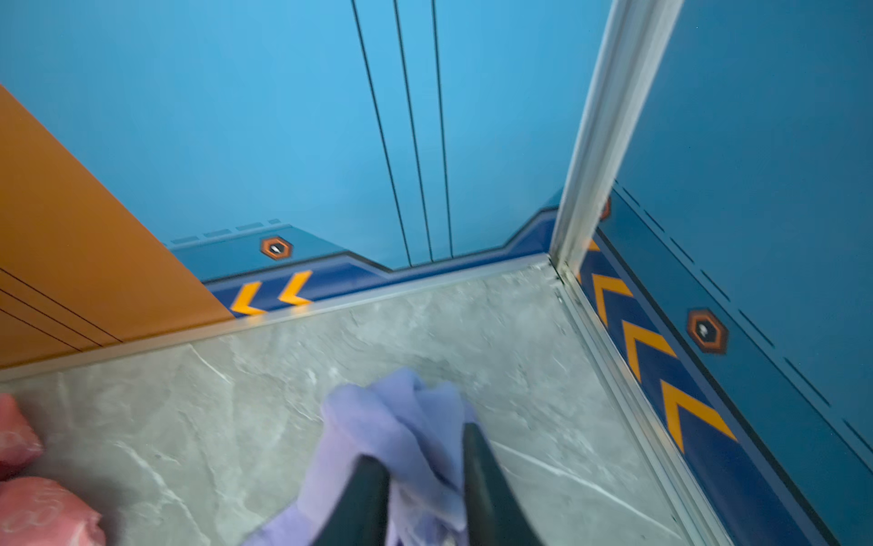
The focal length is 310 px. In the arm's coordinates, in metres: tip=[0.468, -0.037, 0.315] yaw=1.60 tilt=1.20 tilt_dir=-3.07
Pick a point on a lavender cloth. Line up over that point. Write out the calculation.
Lavender cloth: at (380, 417)
Going straight down, the gripper lands at: (456, 521)
Error right in the image ≈ -0.020 m
Error up in the image ≈ 0.013 m
Image right, in the arm's axes = (cos(yaw), sin(yaw)) = (cos(1.60), sin(1.60)) = (-0.029, 1.000)
Image up, in the arm's axes = (-sin(yaw), cos(yaw)) = (-1.000, -0.029)
Move = error right × image right + error up × image up = -0.020 × (-0.029, 1.000) + 0.013 × (-1.000, -0.029) = (-0.012, -0.020) m
Target = tip + move = (0.468, -0.037) + (-0.012, -0.020) = (0.456, -0.057) m
Length of the move = √((-0.012)² + (-0.020)²) = 0.023 m
Lined up before the move (within 0.02 m)? 0.023 ≥ 0.02, so no
